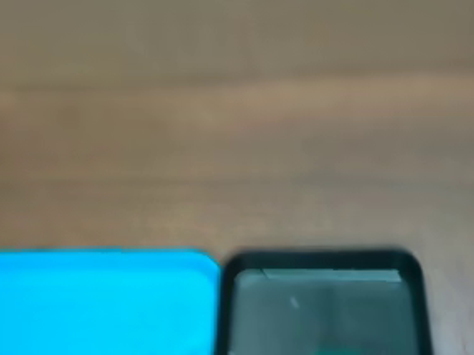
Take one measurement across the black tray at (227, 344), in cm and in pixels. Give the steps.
True size ≈ 19.5 cm
Edges: (217, 333), (430, 333)
Size in the image = 430 - 217 = 213 px
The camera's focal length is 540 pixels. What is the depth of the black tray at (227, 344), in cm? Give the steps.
Distance from the camera = focal length × true size / size in the image = 540 × 19.5 / 213 = 49.4 cm
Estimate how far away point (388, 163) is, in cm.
60.3
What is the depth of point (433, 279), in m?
0.510
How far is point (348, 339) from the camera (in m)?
0.490
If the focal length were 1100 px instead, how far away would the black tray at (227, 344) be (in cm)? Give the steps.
Distance from the camera = focal length × true size / size in the image = 1100 × 19.5 / 213 = 100.7 cm
